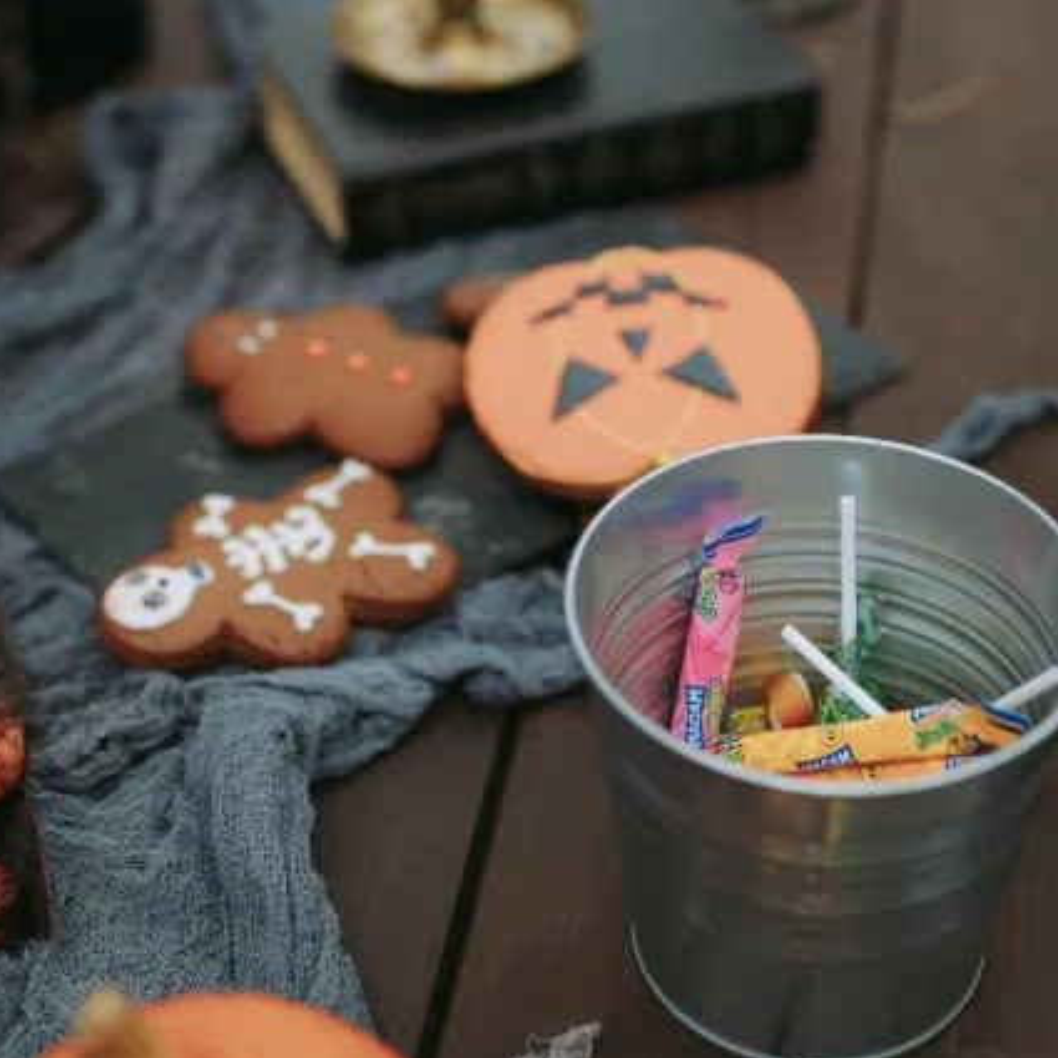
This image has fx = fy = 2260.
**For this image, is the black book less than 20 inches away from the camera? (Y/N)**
N.

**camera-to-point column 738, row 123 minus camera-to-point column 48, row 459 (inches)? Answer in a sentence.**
That's about 5.3 inches.

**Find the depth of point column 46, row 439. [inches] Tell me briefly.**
Depth: 33.2 inches.

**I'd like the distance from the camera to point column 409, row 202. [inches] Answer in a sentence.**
I'd say 36.1 inches.

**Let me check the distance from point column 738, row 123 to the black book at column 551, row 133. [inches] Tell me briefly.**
approx 3.5 inches

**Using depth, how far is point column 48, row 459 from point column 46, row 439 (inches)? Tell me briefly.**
Best guess: 0.9 inches.

